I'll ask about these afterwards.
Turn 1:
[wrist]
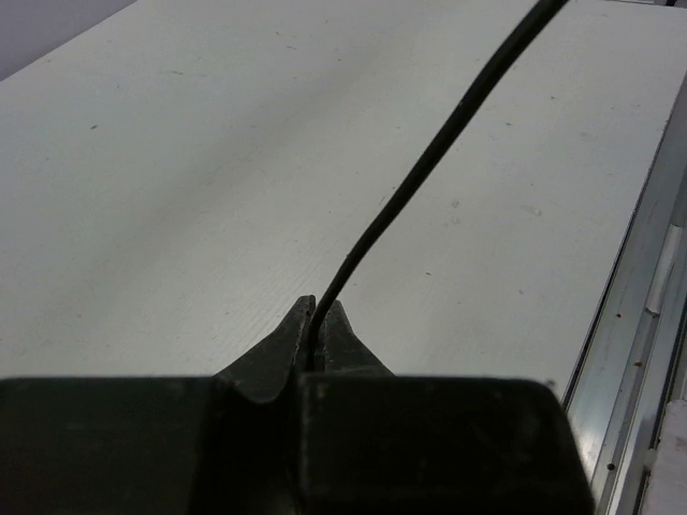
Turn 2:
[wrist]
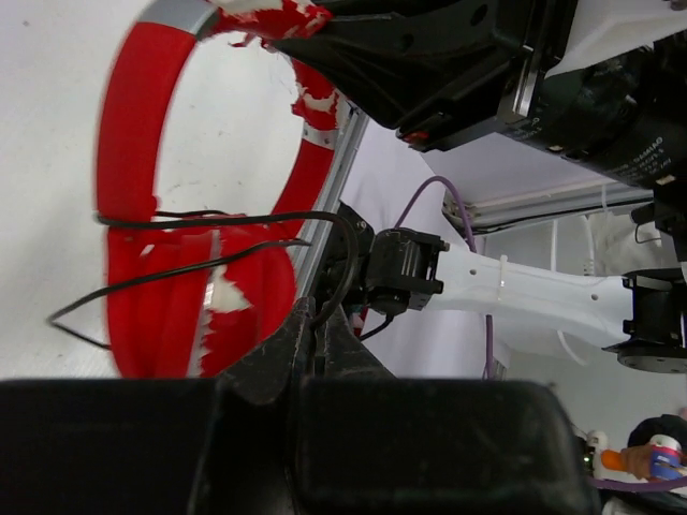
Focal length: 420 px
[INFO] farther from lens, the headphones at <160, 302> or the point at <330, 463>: headphones at <160, 302>
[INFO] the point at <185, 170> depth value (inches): 16
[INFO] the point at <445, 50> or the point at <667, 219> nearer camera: point at <445, 50>
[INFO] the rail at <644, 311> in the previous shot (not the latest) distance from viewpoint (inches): 9
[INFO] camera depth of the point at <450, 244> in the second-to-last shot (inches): 11
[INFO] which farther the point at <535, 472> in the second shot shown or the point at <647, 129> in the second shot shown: point at <647, 129> in the second shot shown
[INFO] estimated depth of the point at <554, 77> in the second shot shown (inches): 7
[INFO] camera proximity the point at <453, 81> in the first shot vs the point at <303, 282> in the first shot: point at <303, 282> in the first shot
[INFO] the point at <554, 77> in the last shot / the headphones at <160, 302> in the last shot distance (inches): 7
